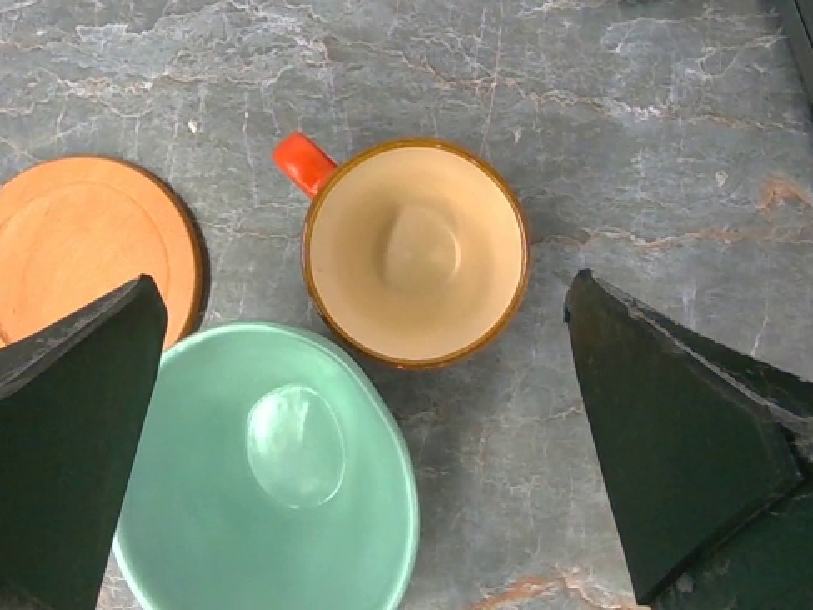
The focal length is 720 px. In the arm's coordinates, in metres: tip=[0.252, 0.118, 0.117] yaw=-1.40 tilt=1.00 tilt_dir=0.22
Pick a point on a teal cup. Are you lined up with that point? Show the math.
Teal cup: pixel (269, 517)
Where the gripper would land if lowered straight down: (378, 293)
Error right in the image ~ -0.041 m
Error up in the image ~ -0.077 m
Image right, in the arm's axes = (cos(yaw), sin(yaw)) = (cos(-1.40), sin(-1.40)) = (0.170, -0.985)
Image up, in the arm's axes = (-sin(yaw), cos(yaw)) = (0.985, 0.170)
Move = error right * image right + error up * image up = -0.041 * (0.170, -0.985) + (-0.077) * (0.985, 0.170) = (-0.083, 0.027) m
Target = tip + move = (0.252, 0.118) + (-0.083, 0.027) = (0.169, 0.145) m
Length of the move = sqrt((-0.083)**2 + 0.027**2) = 0.087 m
Lined up (within 0.02 m)? 0.087 >= 0.02, so no
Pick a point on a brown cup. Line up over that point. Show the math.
Brown cup: pixel (417, 255)
Where the gripper would land if lowered straight down: (378, 293)
Error right in the image ~ 0.011 m
Error up in the image ~ 0.011 m
Image right, in the arm's axes = (cos(yaw), sin(yaw)) = (cos(-1.40), sin(-1.40)) = (0.170, -0.985)
Image up, in the arm's axes = (-sin(yaw), cos(yaw)) = (0.985, 0.170)
Move = error right * image right + error up * image up = 0.011 * (0.170, -0.985) + 0.011 * (0.985, 0.170) = (0.013, -0.009) m
Target = tip + move = (0.252, 0.118) + (0.013, -0.009) = (0.265, 0.109) m
Length of the move = sqrt(0.013**2 + (-0.009)**2) = 0.016 m
Lined up before the move (within 0.02 m)? 0.016 < 0.02, so yes
